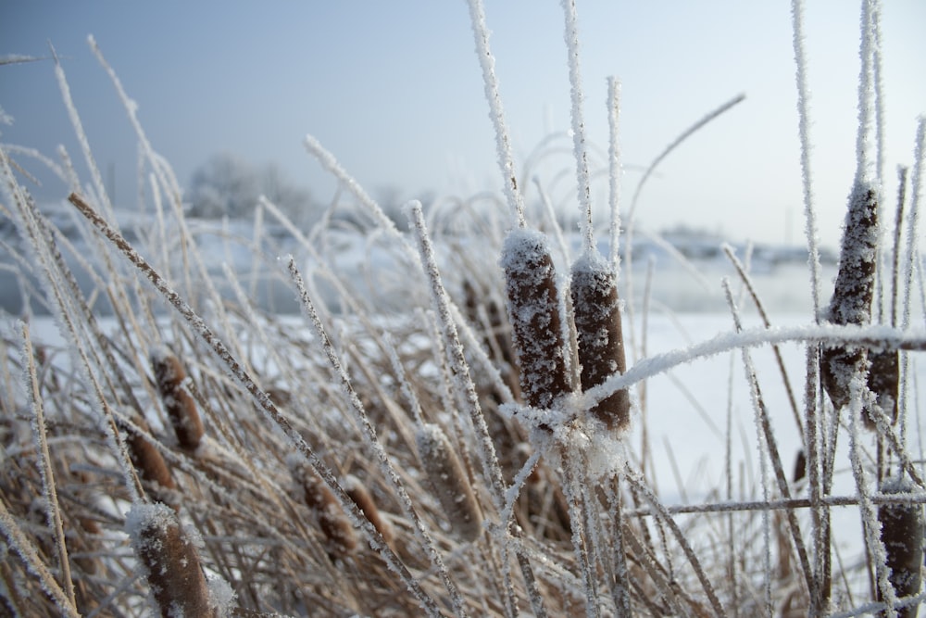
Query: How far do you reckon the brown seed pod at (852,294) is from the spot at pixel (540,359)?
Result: 24.1 cm.
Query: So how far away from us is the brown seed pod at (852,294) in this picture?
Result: 53.4 cm.
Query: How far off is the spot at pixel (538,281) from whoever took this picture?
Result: 46.9 cm.
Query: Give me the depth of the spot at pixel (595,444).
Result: 50.8 cm.
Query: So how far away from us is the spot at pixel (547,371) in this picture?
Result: 48.4 cm.
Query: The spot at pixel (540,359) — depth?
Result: 48.2 cm.
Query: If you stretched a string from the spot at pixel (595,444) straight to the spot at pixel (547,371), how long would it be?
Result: 6.8 cm.
